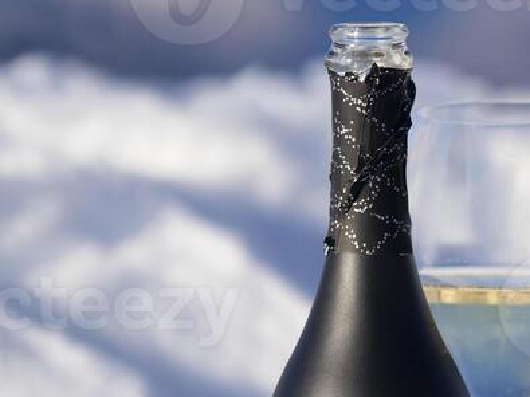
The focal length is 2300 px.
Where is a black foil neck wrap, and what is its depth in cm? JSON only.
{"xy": [371, 162], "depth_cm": 85.1}
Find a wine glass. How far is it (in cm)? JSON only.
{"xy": [507, 266], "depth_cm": 97.0}
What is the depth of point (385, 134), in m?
0.848
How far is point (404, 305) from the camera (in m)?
0.880
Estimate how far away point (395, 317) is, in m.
0.876
